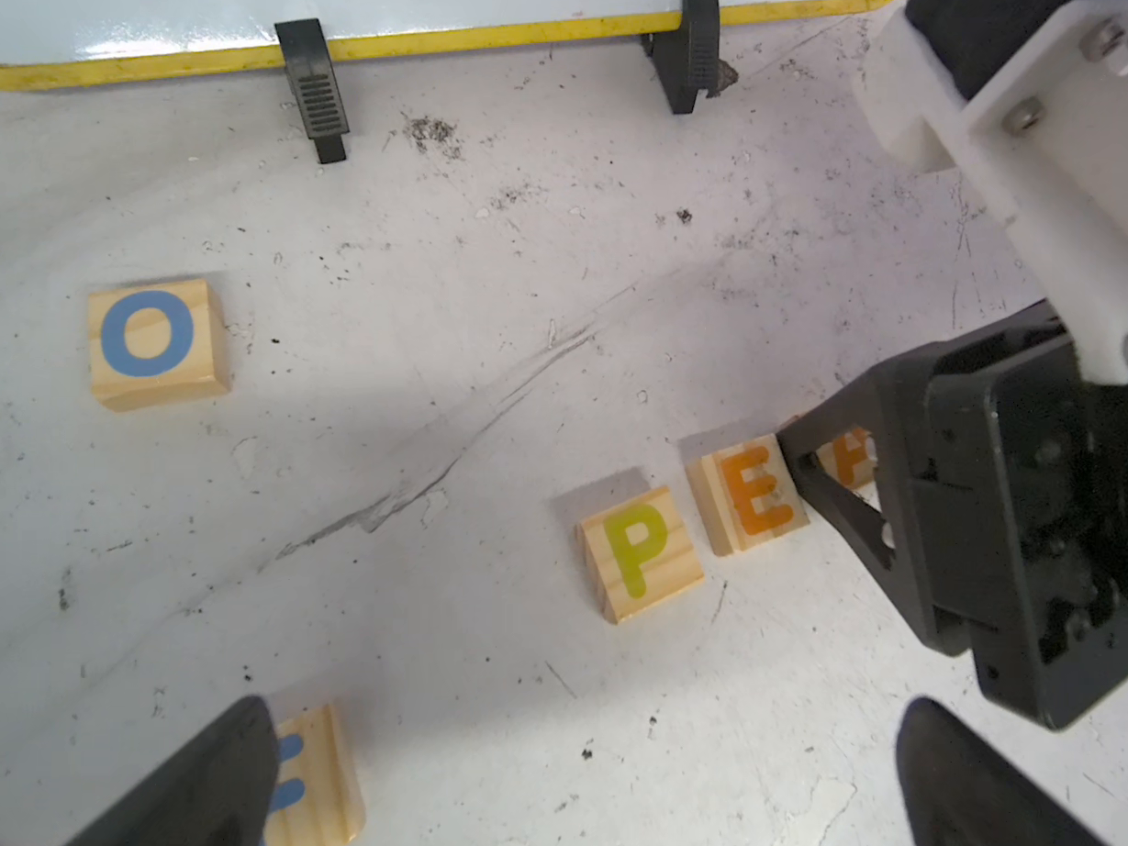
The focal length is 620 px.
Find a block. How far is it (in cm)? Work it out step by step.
Location: (160, 325)
Edge pixels: (148, 285), (164, 403)
Size in pixels = √((164 - 148)² + (403 - 285)²) = 119 px
True size ≈ 3.2 cm
Distance = focal length × true size / size in pixels = 620 × 3.2 / 119 = 16.7 cm
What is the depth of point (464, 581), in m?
0.185
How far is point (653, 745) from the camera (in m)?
0.183
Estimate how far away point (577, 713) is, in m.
0.181
